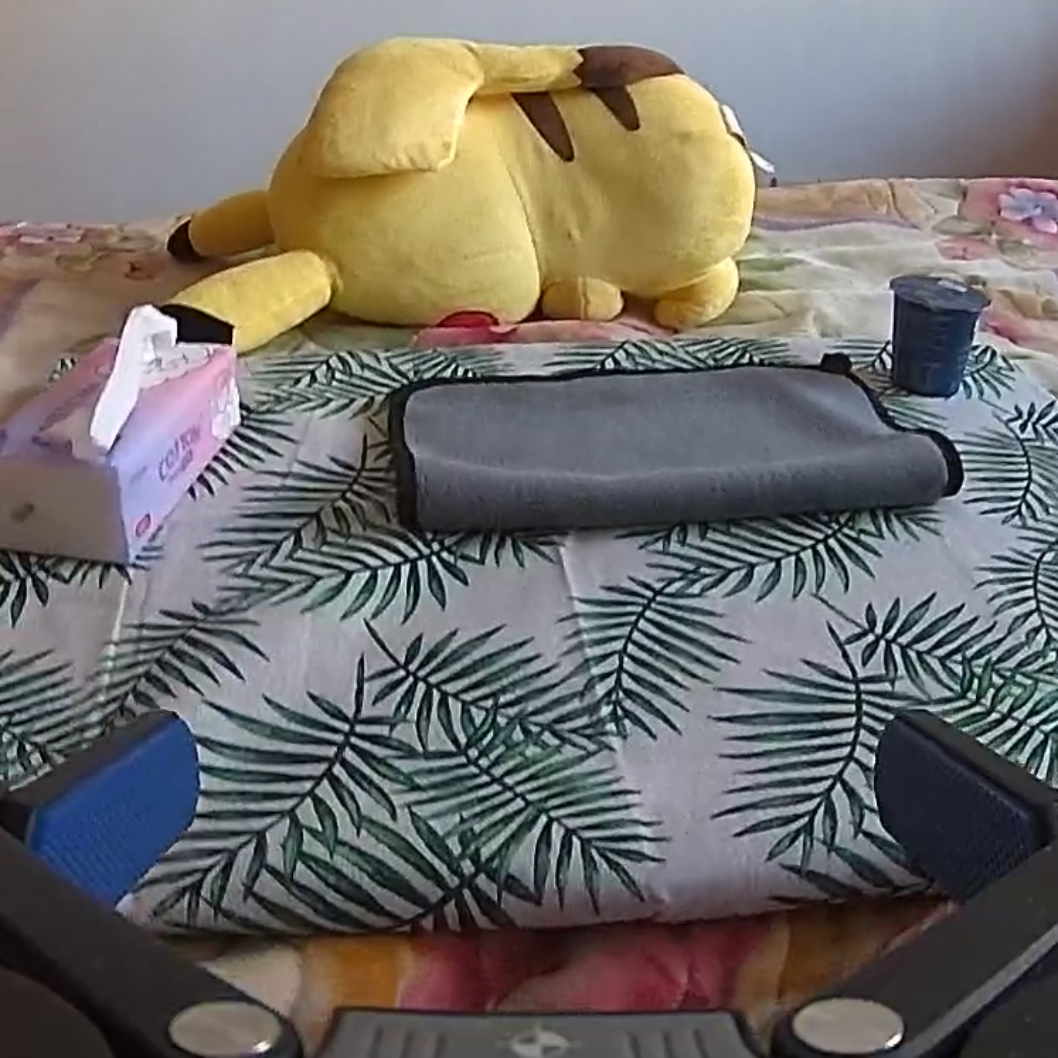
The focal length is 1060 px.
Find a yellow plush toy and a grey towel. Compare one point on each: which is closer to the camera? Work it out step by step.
Yellow plush toy: pixel (506, 181), depth ~ 73.6 cm
Grey towel: pixel (616, 449), depth ~ 52.4 cm
Depths: 52.4 < 73.6
Closer to the camera: grey towel
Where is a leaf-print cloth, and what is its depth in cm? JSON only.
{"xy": [592, 724], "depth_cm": 36.5}
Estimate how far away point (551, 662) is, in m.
0.40
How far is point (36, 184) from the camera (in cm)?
161.1
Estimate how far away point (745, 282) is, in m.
0.87
